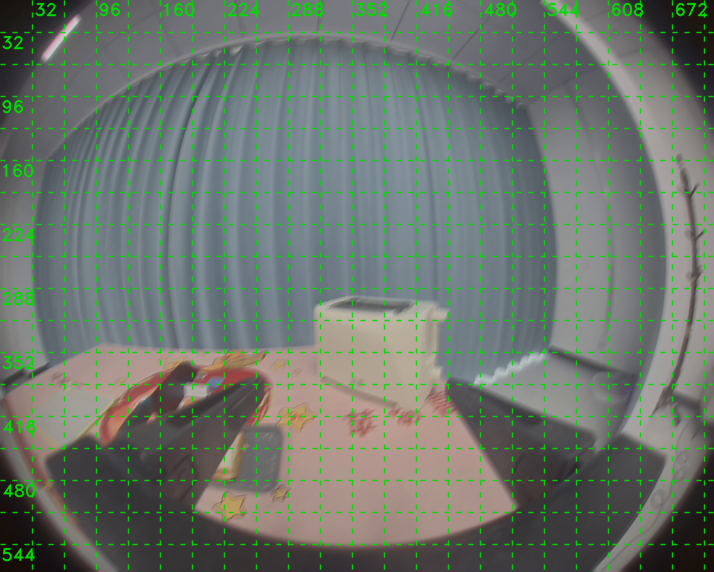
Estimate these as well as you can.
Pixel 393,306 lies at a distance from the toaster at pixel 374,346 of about 3.3 inches.
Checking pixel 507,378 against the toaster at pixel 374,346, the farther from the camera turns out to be pixel 507,378.
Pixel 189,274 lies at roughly 34.6 inches from the camera.
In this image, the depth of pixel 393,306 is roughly 13.5 inches.
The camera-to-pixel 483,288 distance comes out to 48.8 inches.
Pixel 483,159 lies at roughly 44.9 inches from the camera.
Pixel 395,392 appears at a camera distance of 11.1 inches.
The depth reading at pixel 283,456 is 7.4 inches.
